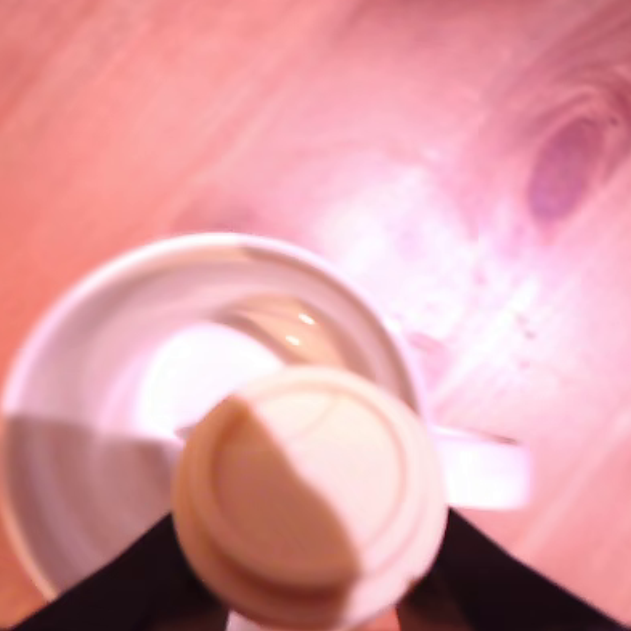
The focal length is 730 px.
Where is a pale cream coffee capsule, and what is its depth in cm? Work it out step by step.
Location: (309, 492)
Endpoints: (188, 561), (430, 440)
Apparent size = √((430 - 188)² + (561 - 440)²) = 271 px
Actual size ≈ 3.2 cm
Distance = focal length · actual size / apparent size = 730 · 3.2 / 271 = 8.6 cm
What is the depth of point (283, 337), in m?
0.206
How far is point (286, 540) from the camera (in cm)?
8.0
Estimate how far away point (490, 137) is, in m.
0.218
